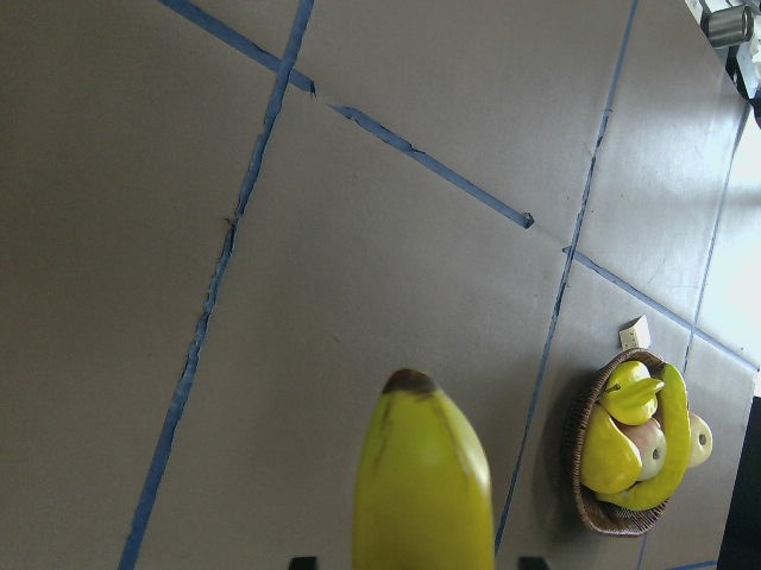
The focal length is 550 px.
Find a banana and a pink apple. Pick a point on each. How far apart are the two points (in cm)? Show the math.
Banana: pixel (423, 481), depth ≈ 13.9 cm
Pink apple: pixel (646, 436), depth ≈ 64.1 cm
Offset in the image plane ≈ 32.2 cm
Depth offset = 64.1 - 13.9 = 50.2 cm
Total distance = sqrt(offset in the image plane^2 + depth offset^2) = sqrt(32.2^2 + 50.2^2) = 59.6 cm
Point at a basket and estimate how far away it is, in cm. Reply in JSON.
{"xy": [609, 519], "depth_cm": 67.3}
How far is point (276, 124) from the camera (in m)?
0.372
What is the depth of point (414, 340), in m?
0.478
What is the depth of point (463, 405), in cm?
53.0
